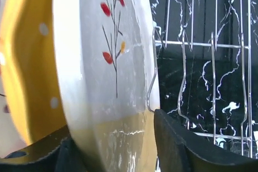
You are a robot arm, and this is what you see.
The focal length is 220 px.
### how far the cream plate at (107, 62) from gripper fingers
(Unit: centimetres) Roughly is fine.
5

